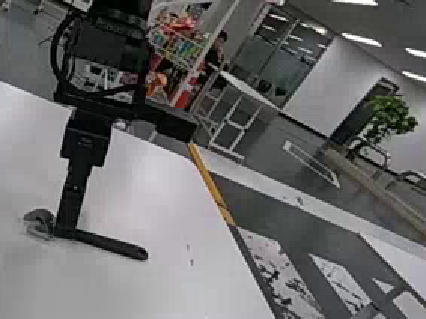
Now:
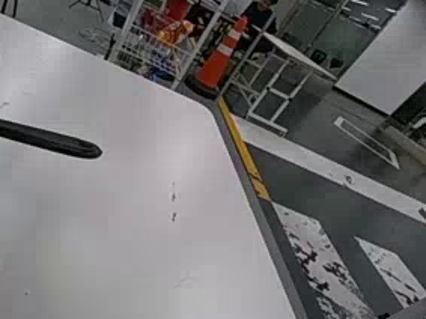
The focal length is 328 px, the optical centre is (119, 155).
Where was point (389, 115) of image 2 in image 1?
[327, 137]
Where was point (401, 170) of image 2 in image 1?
[341, 188]
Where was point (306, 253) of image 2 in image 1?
[270, 272]
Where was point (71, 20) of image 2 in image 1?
[41, 57]
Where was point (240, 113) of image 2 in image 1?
[202, 143]
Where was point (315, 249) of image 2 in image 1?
[277, 267]
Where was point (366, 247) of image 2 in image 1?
[319, 263]
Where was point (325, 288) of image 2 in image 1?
[289, 303]
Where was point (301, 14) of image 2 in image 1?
[248, 47]
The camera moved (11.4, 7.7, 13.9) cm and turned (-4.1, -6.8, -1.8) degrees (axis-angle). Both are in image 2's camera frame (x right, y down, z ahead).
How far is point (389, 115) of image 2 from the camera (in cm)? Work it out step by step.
Same point in image 1: (327, 137)
Lens distortion: small
With the camera's turn undone = (327, 137) rotated by (4.1, 6.8, 1.8) degrees = (389, 118)
Disparity in y = 118 - 115 = 3 px, too small to triangulate
Estimated depth ≈ 609.2 cm
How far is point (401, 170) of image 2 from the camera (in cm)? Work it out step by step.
Same point in image 1: (341, 188)
Lens distortion: small
With the camera's turn undone = (341, 188) rotated by (4.1, 6.8, 1.8) degrees = (401, 175)
Disparity in y = 175 - 170 = 5 px, too small to triangulate
Estimated depth ≈ 454.6 cm
